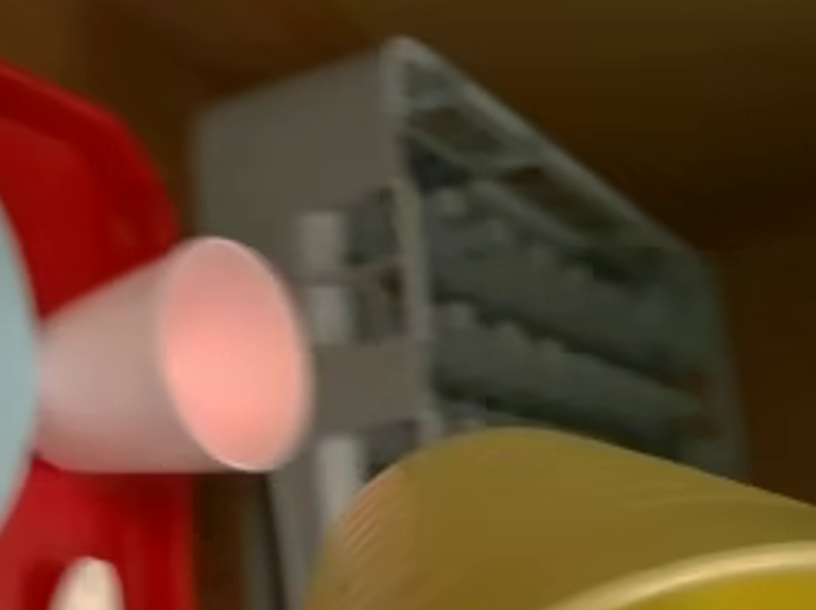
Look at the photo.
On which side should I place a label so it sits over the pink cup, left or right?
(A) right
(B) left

(B) left

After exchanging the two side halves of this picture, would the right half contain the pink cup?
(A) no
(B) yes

(B) yes

